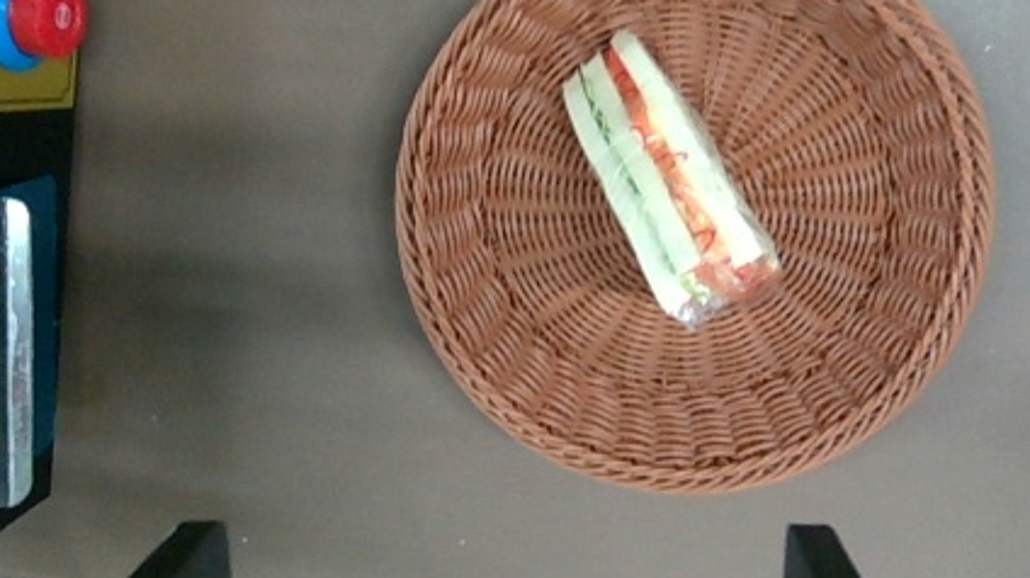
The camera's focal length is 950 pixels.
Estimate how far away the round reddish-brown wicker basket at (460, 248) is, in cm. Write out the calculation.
Physical span ≈ 29.4 cm
Edge pixels: (397, 200), (992, 200)
Span in the image = 992 - 397 = 595 px
Distance = focal length * physical span / span in the image = 950 * 29.4 / 595 = 46.9 cm
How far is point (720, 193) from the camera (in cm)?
41.4
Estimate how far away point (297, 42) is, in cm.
51.7
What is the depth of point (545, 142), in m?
0.506
